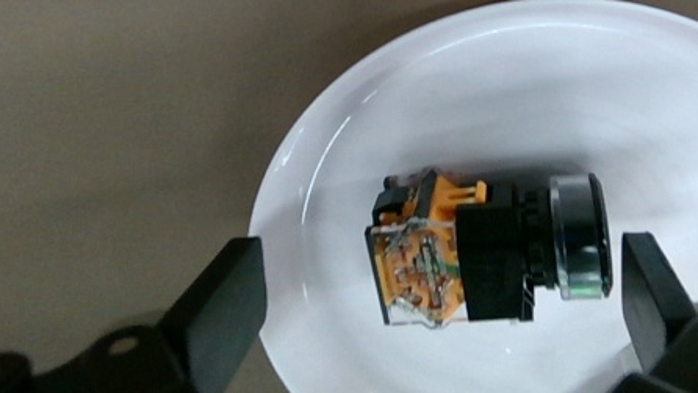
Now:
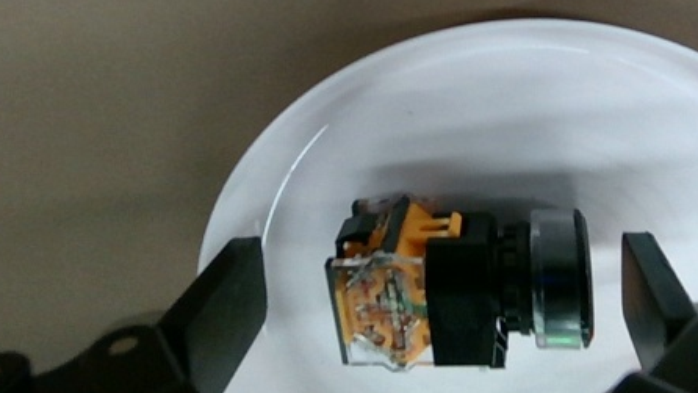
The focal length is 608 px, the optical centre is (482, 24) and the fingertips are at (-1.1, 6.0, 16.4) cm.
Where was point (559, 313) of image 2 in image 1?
[581, 266]
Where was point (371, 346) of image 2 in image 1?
[410, 307]
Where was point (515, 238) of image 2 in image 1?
[537, 202]
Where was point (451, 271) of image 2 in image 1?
[479, 234]
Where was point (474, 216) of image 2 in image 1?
[498, 184]
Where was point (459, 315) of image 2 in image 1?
[489, 273]
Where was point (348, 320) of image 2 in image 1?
[388, 282]
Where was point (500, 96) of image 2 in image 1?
[517, 72]
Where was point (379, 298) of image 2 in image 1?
[415, 261]
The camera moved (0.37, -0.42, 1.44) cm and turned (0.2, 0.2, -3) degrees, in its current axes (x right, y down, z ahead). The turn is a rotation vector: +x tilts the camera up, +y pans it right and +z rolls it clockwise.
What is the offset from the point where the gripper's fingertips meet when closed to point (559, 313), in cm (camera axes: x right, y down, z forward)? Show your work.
Same point in image 1: (581, 266)
Lens distortion: small
Corrected for the turn = (581, 266) rotated by (-0.2, -0.2, 3) degrees = (566, 273)
Disparity in y = 273 - 313 = -40 px
Pixels from centre = 273 - 24 = 249 px
Depth = (focal length · move down - pixels from centre · move ahead) / disparity = (608 · (-0.42) - 249 · 1.44) / (-40) = (-255.36 - 358.56) / (-40) = -613.92 / (-40) = 15.3 cm
Right of the camera = (x - centre x) · depth / focal length = (559 - 482) · 15.3 / 608 = 1.9 cm
Down from the camera = (y - centre y) · depth / focal length = (313 - 24) · 15.3 / 608 = 7.3 cm
From the fingertips = (right, down, depth) - fingertips = (1.9, 7.3, 15.3) - (-1.1, 6.0, 16.4) = (3.0, 1.3, -1.1) cm
Between the fingers? maybe
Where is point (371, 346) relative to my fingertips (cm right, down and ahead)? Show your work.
Same point in image 1: (410, 307)
Lens distortion: small
Corrected for the turn = (410, 307) rotated by (-0.2, -0.2, 3) degrees = (393, 305)
Disparity in y = 305 - 346 = -41 px
Pixels from centre = 305 - 24 = 281 px
Depth = (focal length · move down - pixels from centre · move ahead) / disparity = (608 · (-0.42) - 281 · 1.44) / (-41) = (-255.36 - 404.64) / (-41) = -660 / (-41) = 16.1 cm
Right of the camera = (x - centre x) · depth / focal length = (371 - 482) · 16.1 / 608 = -2.9 cm
Down from the camera = (y - centre y) · depth / focal length = (346 - 24) · 16.1 / 608 = 8.5 cm
From the fingertips = (right, down, depth) - fingertips = (-2.9, 8.5, 16.1) - (-1.1, 6.0, 16.4) = (-1.8, 2.5, -0.3) cm
Between the fingers? no
